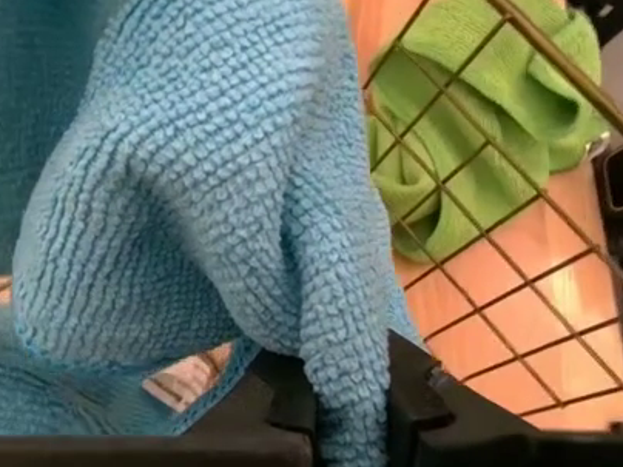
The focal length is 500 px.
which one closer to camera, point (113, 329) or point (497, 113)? point (113, 329)
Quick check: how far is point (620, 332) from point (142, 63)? ~13.0 in
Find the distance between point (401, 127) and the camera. ~10.1 in
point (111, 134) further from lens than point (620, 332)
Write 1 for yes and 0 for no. 0
